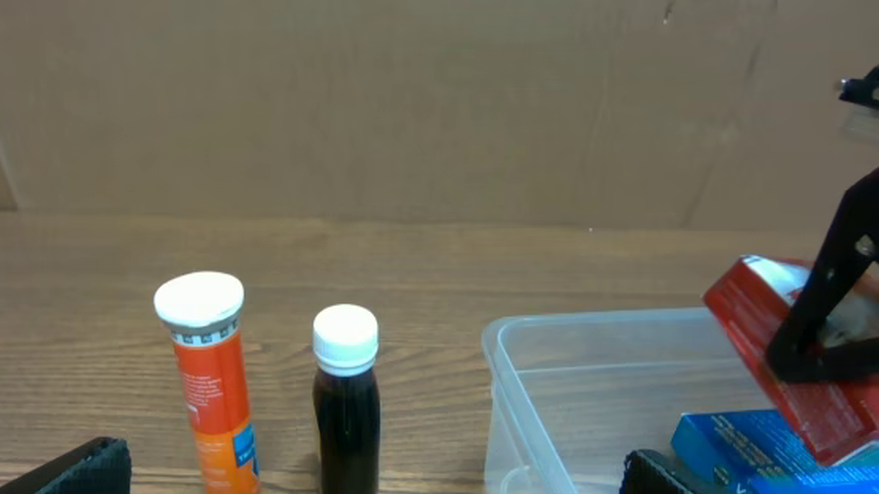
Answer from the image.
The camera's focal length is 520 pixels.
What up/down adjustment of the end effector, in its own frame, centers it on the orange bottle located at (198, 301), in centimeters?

2.1 down

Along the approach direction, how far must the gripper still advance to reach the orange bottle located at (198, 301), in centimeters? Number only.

10.5

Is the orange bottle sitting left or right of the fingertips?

left

